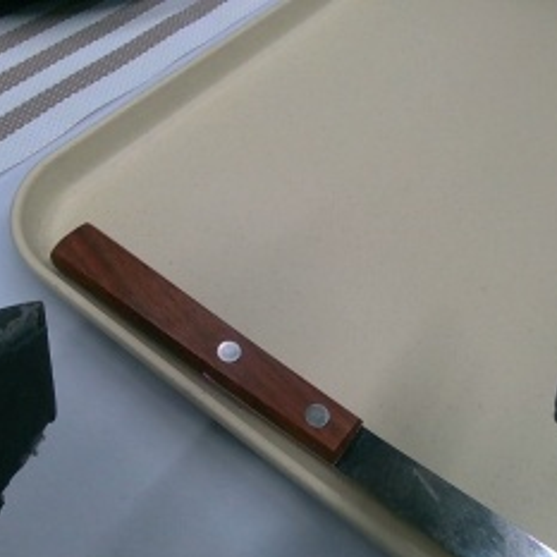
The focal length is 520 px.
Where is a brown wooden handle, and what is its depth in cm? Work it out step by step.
Pixel: (94, 261)
Endpoints: (63, 240), (346, 445)
Span in the image = √((346 - 63)² + (445 - 240)²) = 349 px
Actual span ≈ 9.7 cm
Distance from the camera = focal length × actual span / span in the image = 520 × 9.7 / 349 = 14.5 cm
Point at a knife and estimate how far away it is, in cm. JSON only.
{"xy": [488, 543], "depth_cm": 11.6}
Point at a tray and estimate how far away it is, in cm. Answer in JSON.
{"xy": [417, 173], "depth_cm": 19.0}
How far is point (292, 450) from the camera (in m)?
0.127
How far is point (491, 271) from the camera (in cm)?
16.7
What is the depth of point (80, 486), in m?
0.126
